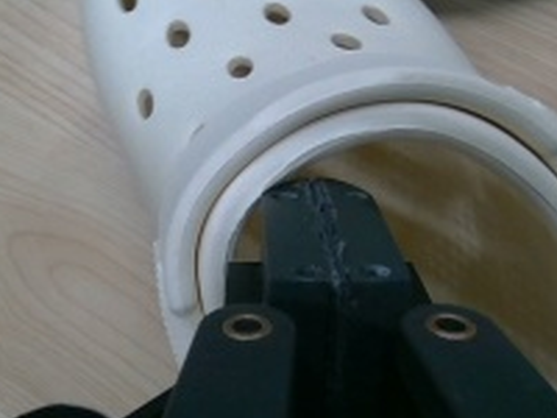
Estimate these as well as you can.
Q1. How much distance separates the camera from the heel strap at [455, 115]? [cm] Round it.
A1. 11 cm

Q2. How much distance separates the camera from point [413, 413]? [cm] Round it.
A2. 8 cm

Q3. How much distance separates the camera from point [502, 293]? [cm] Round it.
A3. 18 cm

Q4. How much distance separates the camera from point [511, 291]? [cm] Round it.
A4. 18 cm

